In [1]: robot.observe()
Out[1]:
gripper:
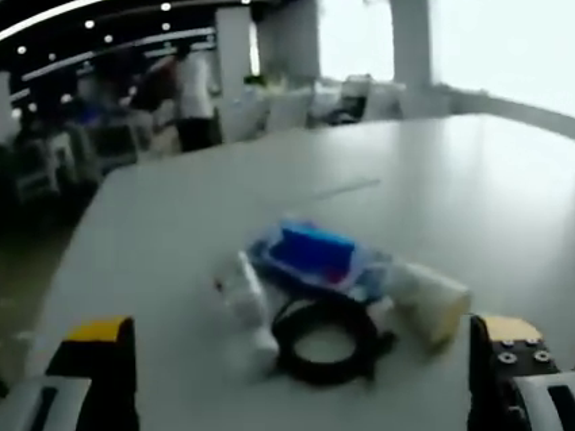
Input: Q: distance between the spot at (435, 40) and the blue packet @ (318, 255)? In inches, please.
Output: 117.3
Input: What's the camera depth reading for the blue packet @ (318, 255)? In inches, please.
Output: 14.5
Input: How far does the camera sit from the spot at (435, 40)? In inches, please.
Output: 88.1
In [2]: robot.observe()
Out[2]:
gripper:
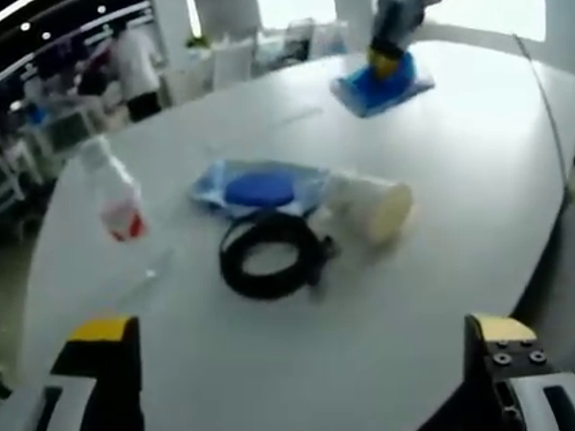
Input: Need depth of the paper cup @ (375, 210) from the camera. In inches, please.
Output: 10.7
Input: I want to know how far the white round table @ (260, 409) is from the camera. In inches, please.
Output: 7.3
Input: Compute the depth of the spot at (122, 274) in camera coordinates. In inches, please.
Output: 13.0
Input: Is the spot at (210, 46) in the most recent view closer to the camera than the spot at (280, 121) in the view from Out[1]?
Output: No.
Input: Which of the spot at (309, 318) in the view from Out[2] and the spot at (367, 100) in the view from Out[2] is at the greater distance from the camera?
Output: spot at (367, 100) in the view from Out[2]
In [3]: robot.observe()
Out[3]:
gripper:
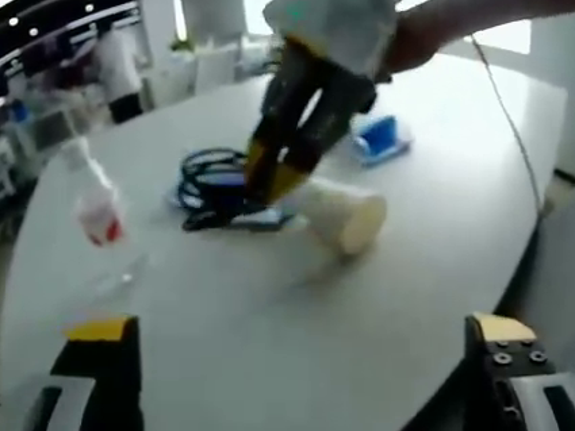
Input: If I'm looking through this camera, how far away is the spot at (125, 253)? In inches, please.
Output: 13.7
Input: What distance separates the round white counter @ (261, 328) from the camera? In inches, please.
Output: 9.7
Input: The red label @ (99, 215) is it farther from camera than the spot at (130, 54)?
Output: No.
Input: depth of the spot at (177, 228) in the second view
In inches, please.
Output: 15.3
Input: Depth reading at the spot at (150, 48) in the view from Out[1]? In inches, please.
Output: 182.6
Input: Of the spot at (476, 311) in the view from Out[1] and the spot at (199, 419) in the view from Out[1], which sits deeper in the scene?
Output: spot at (476, 311) in the view from Out[1]
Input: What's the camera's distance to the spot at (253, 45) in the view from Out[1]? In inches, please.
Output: 217.2
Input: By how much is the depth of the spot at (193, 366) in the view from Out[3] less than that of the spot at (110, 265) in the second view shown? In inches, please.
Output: 5.0
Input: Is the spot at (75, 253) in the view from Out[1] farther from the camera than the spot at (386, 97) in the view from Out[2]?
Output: Yes.
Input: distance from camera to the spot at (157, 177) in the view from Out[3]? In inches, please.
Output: 20.1
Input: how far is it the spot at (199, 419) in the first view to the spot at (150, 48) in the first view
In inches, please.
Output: 247.4
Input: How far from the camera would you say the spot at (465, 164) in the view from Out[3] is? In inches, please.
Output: 16.7
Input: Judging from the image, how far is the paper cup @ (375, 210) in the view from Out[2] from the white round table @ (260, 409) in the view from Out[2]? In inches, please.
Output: 8.2
